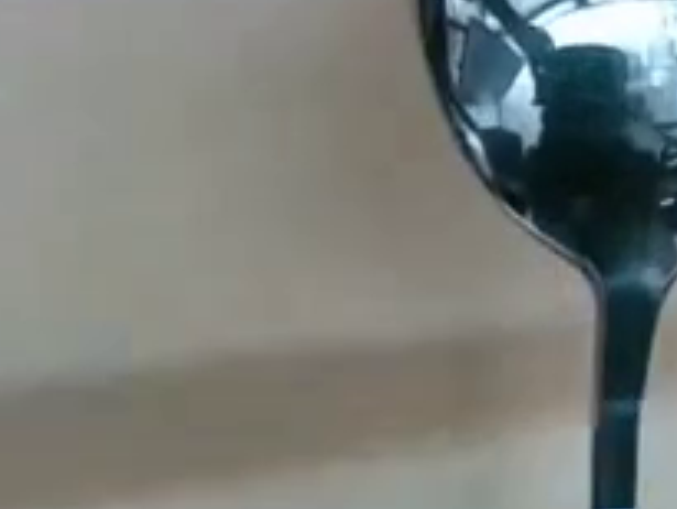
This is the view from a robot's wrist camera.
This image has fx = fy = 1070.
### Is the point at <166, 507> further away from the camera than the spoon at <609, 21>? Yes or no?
yes

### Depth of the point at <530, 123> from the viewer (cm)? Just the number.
9.4

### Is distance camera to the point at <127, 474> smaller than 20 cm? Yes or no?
yes

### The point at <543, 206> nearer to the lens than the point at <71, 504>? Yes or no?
yes

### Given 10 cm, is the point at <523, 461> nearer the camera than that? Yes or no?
no

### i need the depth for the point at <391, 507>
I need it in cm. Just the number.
14.0

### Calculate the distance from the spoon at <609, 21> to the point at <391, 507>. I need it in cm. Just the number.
7.4

